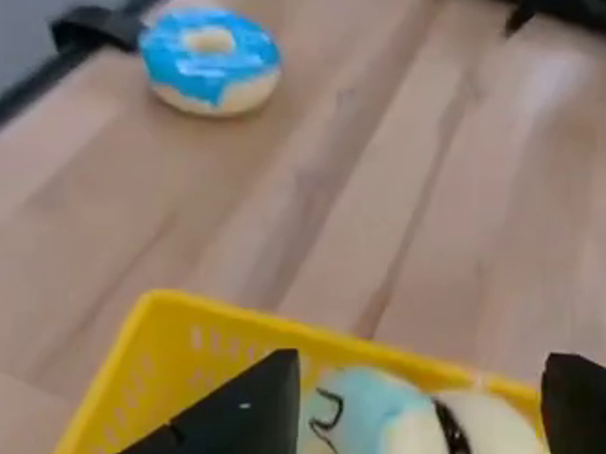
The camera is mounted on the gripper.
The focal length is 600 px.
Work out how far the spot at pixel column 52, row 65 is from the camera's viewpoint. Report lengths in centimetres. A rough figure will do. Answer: I'd say 39 centimeters.
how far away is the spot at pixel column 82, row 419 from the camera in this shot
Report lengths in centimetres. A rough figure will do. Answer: Roughly 18 centimeters.
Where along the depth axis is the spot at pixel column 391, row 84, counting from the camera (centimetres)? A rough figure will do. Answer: Looks like 42 centimeters.
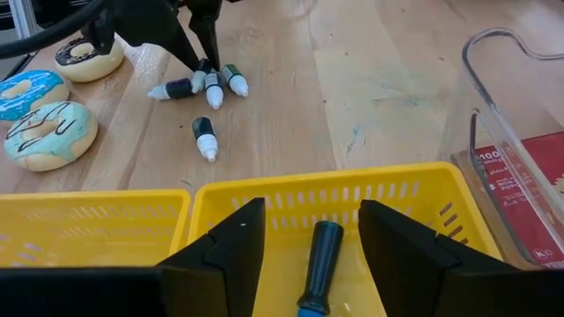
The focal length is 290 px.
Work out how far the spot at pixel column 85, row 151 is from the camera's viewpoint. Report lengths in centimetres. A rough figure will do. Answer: I'd say 29 centimeters.
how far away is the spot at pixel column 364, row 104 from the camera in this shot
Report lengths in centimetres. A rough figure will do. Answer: Roughly 28 centimeters.
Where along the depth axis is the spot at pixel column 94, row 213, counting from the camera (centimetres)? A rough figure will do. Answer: Looks like 19 centimeters.
